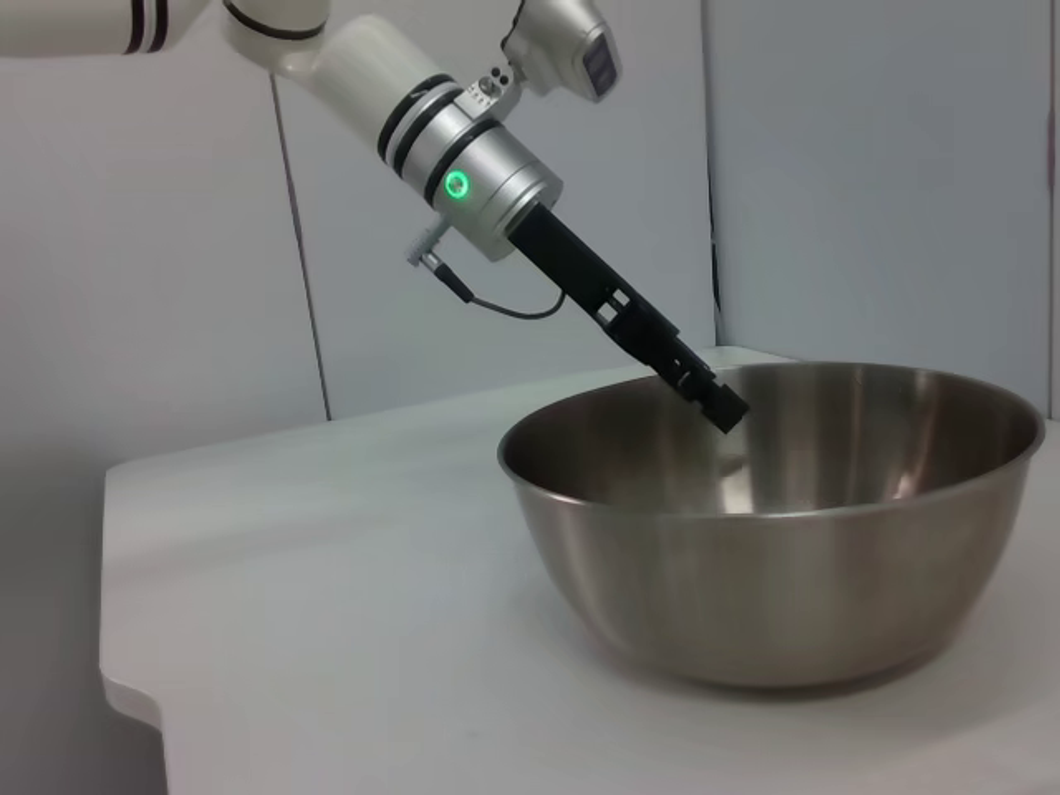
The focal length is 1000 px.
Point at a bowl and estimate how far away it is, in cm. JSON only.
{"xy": [807, 547], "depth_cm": 34.0}
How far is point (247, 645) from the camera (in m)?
0.476
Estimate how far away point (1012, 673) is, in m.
0.393
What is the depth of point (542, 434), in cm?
48.6
